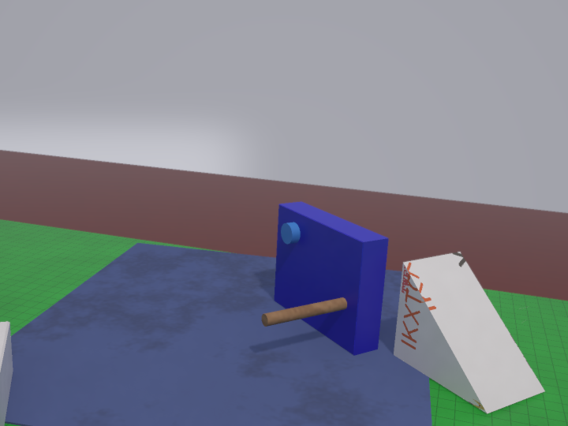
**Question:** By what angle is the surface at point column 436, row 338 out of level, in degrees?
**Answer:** 90

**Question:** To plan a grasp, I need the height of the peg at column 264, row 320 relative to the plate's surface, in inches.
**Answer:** 2.4

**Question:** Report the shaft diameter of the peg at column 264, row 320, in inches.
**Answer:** 0.3

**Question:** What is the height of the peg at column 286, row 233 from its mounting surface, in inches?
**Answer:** 0.3

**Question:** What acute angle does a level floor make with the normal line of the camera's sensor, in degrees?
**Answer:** 15

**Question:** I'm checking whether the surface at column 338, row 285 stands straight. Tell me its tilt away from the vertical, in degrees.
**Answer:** 0

